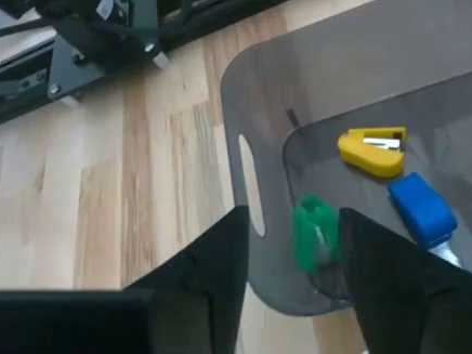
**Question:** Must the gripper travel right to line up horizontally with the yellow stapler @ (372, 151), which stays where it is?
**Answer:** Yes

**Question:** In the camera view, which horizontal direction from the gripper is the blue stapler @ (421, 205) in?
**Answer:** Right

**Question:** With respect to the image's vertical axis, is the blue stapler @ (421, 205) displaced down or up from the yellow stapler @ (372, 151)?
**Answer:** Down

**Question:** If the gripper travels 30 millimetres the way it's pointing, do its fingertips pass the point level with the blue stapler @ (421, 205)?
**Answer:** No

